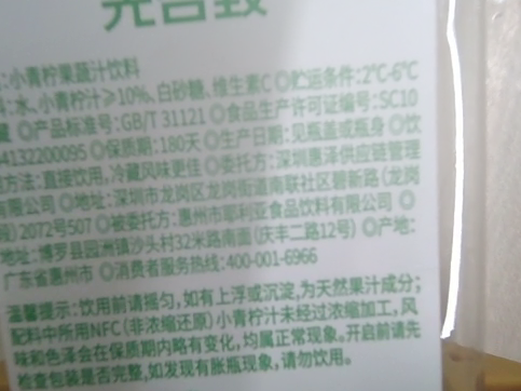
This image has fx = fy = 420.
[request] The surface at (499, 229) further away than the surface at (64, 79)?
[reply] Yes.
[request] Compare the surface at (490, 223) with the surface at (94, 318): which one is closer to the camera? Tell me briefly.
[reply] The surface at (94, 318) is closer to the camera.
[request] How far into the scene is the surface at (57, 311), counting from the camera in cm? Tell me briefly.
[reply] I'd say 4.9 centimetres.
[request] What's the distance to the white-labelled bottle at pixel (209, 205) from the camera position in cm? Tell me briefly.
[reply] The depth is 4.8 centimetres.
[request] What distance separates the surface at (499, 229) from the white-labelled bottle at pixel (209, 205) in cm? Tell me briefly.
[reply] Estimated: 7.1 centimetres.
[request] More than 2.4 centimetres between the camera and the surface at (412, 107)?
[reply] Yes.
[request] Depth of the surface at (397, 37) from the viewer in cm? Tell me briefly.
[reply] Maybe 4.7 centimetres.
